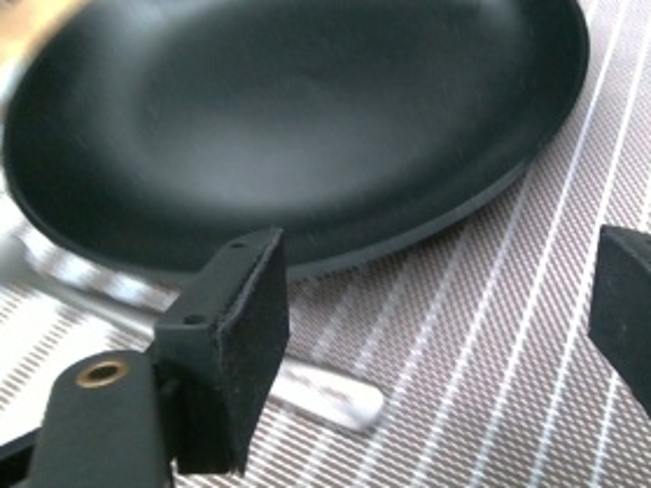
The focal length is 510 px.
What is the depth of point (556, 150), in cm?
18.6
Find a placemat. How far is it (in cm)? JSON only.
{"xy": [514, 426], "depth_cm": 13.4}
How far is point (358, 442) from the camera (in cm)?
13.5
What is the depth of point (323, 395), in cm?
14.1
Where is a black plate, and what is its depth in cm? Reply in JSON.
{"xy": [316, 89], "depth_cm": 20.8}
